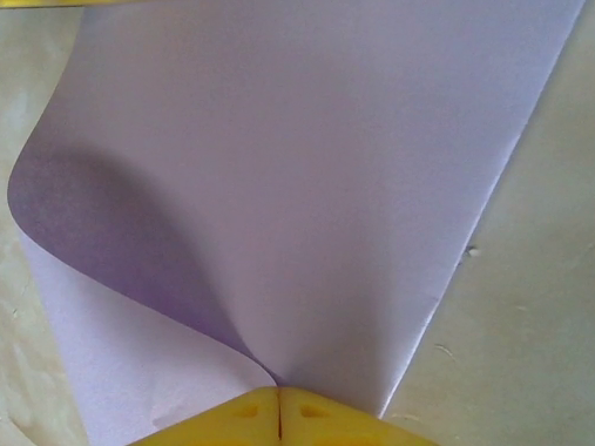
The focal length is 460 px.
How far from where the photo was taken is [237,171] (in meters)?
0.09

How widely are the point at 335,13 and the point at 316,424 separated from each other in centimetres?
6.9

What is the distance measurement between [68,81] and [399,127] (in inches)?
3.33

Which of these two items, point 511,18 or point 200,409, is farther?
point 200,409

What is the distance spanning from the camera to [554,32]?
0.218 feet

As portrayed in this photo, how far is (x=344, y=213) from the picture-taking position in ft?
0.27

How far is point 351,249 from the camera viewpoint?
83mm

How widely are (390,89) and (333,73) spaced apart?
1.1cm

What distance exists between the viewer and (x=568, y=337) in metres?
0.07

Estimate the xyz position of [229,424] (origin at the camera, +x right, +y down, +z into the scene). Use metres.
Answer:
(-0.011, 0.032, 0.073)

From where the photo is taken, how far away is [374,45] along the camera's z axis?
0.08 metres

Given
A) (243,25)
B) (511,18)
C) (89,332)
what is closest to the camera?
(511,18)

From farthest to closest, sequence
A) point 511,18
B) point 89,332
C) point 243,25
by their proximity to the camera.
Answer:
point 89,332, point 243,25, point 511,18

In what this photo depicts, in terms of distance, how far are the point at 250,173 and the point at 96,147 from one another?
44 mm

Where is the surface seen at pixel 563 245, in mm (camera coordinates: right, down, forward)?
(39, 3, 68)

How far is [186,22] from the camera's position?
3.73 inches

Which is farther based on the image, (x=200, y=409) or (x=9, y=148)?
(x=9, y=148)

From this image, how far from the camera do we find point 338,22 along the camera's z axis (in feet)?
0.26

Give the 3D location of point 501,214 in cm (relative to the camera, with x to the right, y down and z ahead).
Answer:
(3.1, -0.1, 7.2)

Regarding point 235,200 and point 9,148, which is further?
point 9,148

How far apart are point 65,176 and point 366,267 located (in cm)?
8.1

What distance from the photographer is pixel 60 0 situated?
7.9 cm
